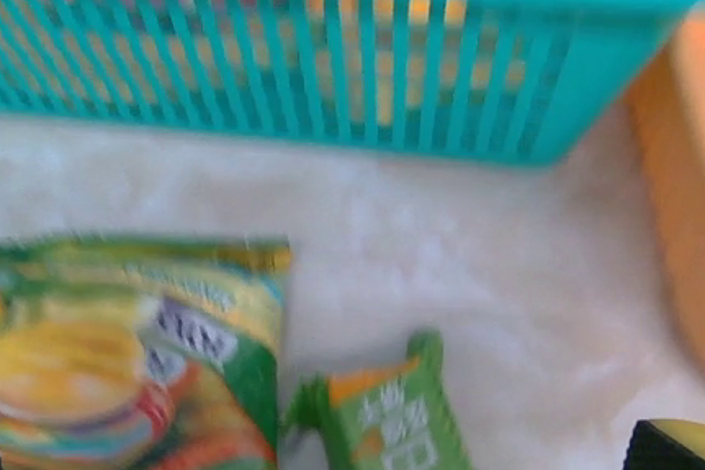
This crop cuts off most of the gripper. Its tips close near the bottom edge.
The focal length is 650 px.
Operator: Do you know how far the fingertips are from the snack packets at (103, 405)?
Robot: About 107 millimetres.
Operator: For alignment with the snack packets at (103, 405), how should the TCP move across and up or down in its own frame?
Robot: Left 58 millimetres and down 57 millimetres.
